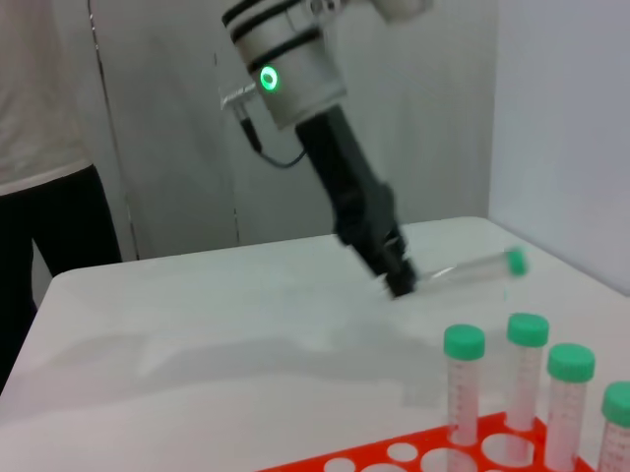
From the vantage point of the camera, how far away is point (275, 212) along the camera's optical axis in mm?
2095

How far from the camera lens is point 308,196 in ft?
6.811

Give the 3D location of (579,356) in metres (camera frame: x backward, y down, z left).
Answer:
(-0.293, 0.058, -0.126)

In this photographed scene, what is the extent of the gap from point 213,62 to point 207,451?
1611 mm

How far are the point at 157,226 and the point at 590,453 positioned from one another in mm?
1806

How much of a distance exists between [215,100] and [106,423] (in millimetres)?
1562

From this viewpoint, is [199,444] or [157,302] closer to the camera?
[199,444]

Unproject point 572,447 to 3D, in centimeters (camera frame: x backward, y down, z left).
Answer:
(-31.2, 10.9, -13.0)

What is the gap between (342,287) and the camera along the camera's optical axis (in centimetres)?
69.6

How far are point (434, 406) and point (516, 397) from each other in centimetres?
14.7

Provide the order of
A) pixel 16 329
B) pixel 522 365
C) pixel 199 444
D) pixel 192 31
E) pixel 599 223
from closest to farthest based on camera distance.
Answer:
pixel 522 365
pixel 199 444
pixel 599 223
pixel 16 329
pixel 192 31

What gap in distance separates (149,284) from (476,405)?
1.641 feet

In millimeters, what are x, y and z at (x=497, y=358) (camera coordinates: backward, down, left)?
(-537, 109, -158)

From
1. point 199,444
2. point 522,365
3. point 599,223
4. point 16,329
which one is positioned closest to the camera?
point 522,365

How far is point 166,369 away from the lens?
0.551m

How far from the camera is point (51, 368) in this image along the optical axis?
0.562 m

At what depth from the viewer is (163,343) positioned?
594 mm

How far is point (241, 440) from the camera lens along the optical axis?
0.453m

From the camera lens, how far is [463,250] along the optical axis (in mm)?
790

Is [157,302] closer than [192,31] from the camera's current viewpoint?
Yes

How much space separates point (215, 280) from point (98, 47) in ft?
4.424

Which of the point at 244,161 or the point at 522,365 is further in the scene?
the point at 244,161

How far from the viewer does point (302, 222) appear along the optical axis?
2116 millimetres
